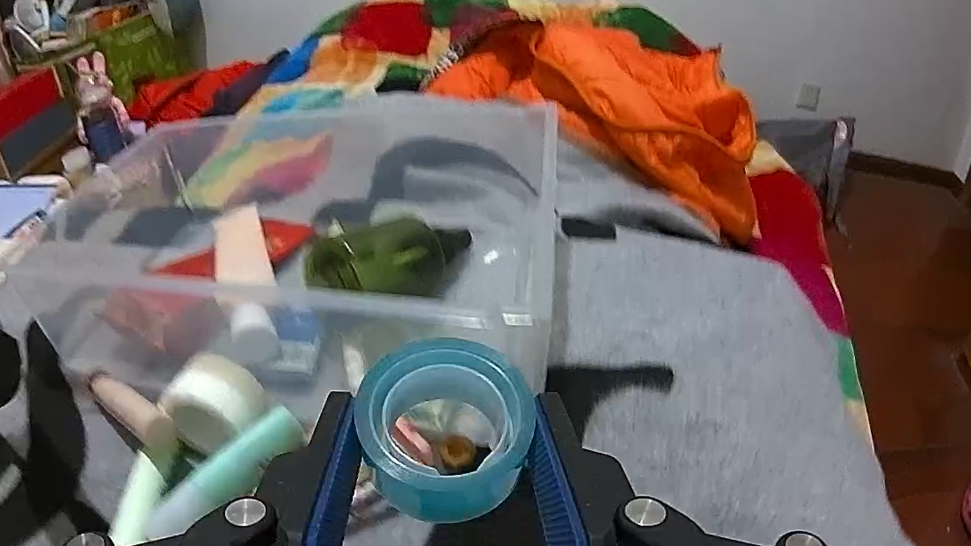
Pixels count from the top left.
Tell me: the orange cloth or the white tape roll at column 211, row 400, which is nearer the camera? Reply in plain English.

I'd say the white tape roll.

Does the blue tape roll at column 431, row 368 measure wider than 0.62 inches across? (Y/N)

Y

